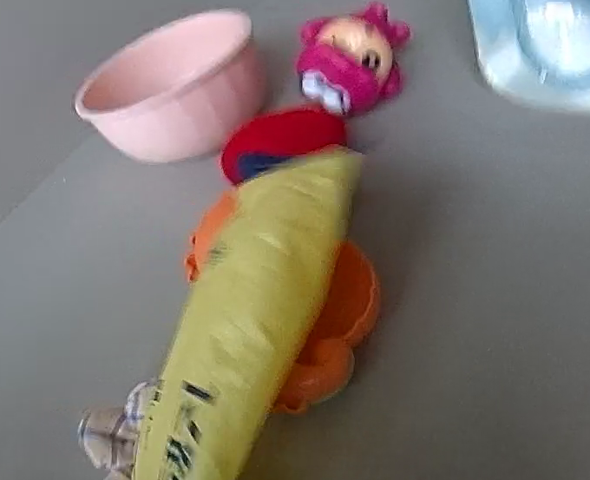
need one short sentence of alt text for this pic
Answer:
A blurry yellow packet sits in front of a pink bowl and some colourful objects on a grey surface.
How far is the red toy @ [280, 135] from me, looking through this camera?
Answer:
193 millimetres
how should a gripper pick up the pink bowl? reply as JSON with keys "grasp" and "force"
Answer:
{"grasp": "pinch the rim with one jaw inside and one outside", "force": "gentle"}
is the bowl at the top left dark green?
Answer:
No, it's light pink.
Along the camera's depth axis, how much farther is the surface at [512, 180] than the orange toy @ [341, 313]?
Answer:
41 millimetres
